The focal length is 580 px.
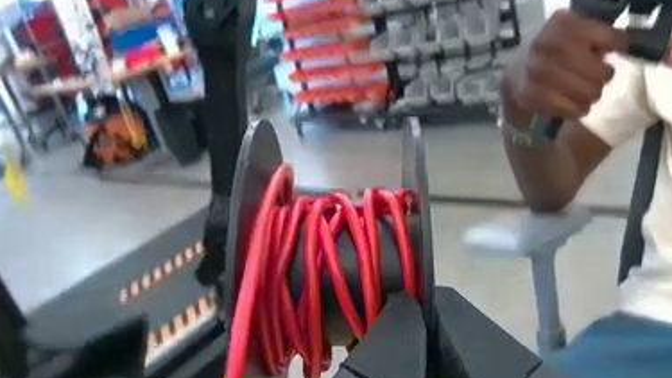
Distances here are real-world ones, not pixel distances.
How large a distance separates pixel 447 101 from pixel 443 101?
0.078 feet

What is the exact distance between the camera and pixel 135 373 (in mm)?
183

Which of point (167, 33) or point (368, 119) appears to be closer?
point (368, 119)

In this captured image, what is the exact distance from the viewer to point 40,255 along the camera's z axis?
366.4cm

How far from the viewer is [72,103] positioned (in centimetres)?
541.4

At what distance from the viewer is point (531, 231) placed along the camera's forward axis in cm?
79.2

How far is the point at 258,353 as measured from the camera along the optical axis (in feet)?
0.380

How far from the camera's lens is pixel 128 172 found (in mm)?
4998

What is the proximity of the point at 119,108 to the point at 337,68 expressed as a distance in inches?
83.31

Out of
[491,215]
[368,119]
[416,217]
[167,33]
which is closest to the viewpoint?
[416,217]

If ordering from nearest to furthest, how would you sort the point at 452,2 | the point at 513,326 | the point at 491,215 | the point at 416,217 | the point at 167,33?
the point at 416,217
the point at 513,326
the point at 491,215
the point at 452,2
the point at 167,33

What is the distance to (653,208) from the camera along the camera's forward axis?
0.779 metres

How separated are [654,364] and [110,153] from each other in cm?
500.1

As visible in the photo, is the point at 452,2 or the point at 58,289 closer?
the point at 58,289

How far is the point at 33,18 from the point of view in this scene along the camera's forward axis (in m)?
5.178

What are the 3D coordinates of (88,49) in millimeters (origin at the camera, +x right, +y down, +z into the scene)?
(-2100, -1188, 5144)

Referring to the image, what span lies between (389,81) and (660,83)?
3.080m

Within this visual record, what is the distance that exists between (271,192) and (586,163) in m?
0.734

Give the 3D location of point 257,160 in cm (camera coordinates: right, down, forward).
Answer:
(-1.6, -0.6, 12.3)

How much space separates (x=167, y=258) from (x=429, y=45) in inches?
76.85

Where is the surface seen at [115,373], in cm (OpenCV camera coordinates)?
(-6.7, 5.7, 17.9)

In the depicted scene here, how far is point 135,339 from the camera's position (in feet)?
0.598

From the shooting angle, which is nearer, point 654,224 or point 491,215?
point 654,224
